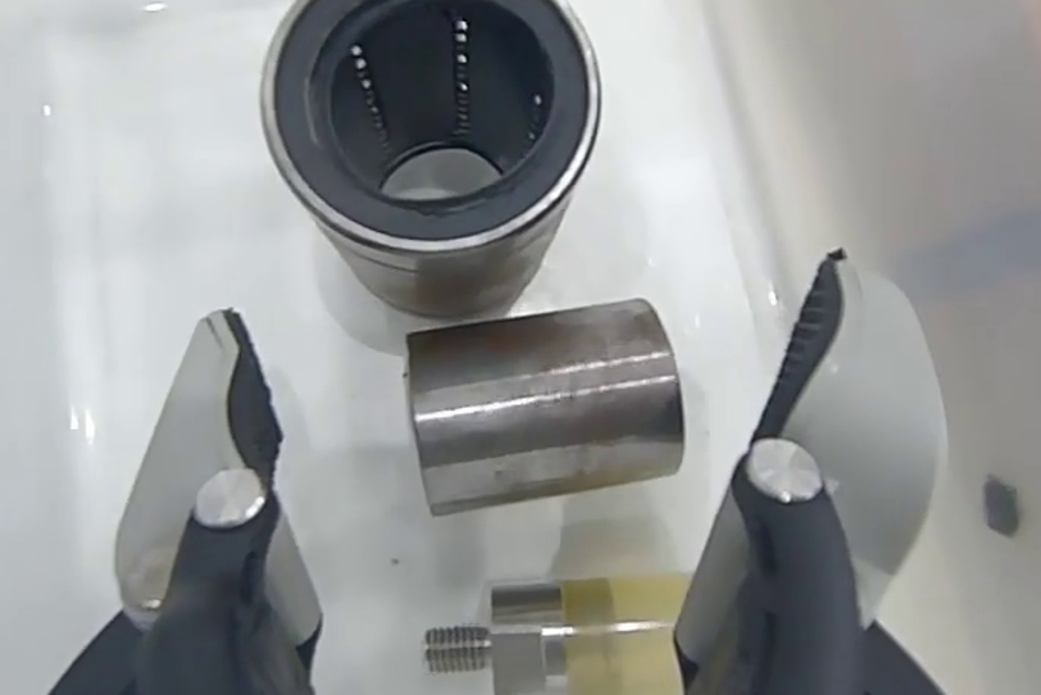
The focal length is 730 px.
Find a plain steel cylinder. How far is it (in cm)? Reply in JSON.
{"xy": [570, 400], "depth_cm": 13.3}
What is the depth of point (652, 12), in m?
0.189
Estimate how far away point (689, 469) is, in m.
0.171
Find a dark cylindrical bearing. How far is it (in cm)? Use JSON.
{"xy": [428, 81], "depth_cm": 14.0}
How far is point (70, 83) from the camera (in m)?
0.179
